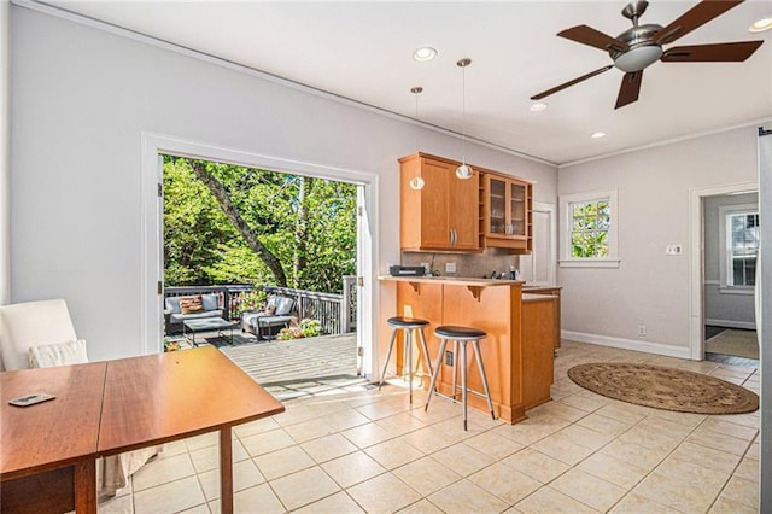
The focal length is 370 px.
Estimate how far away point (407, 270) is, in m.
3.89
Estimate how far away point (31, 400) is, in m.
1.31
